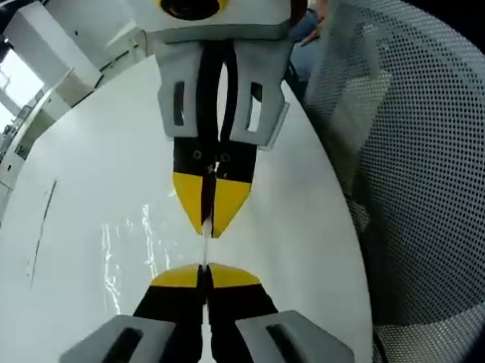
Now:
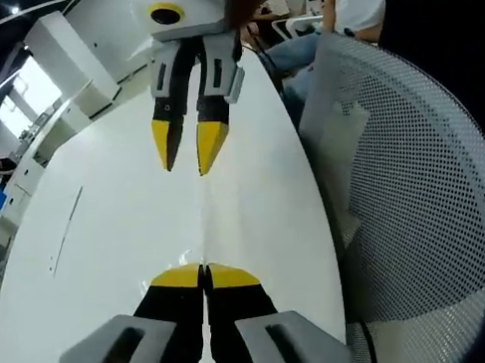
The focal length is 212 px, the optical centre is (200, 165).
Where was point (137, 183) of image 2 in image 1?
[112, 173]
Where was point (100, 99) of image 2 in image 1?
[81, 88]
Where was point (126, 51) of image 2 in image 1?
[108, 37]
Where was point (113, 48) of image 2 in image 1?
[94, 35]
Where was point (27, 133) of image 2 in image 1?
[10, 128]
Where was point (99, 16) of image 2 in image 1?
[79, 3]
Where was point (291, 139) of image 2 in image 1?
[299, 115]
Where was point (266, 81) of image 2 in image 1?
hidden
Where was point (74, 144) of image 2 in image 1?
[51, 133]
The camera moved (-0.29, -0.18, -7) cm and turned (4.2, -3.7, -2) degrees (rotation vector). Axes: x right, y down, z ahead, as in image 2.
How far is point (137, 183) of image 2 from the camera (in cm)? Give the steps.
Same point in image 1: (112, 173)
Lens distortion: too large to triangulate
Depth ~ 43.3 cm
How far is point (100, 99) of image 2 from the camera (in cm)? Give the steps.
Same point in image 1: (81, 88)
Lens distortion: too large to triangulate
Depth ~ 348.6 cm
